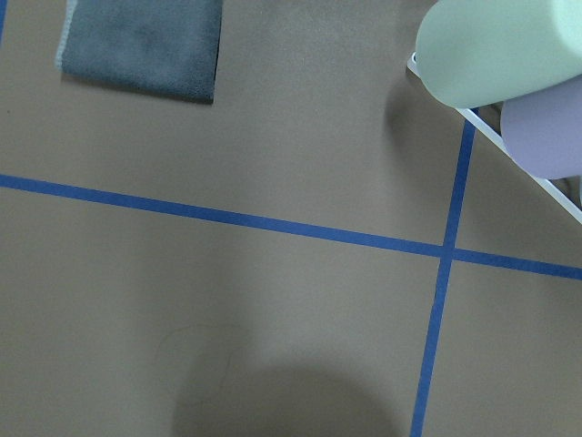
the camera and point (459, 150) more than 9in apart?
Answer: Yes.
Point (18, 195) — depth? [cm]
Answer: About 34.5cm.
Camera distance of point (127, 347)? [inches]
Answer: About 13.8in.
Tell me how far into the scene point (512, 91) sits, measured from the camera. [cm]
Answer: About 24.5cm.
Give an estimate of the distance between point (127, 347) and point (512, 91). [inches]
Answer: About 13.3in.
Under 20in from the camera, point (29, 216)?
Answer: Yes.
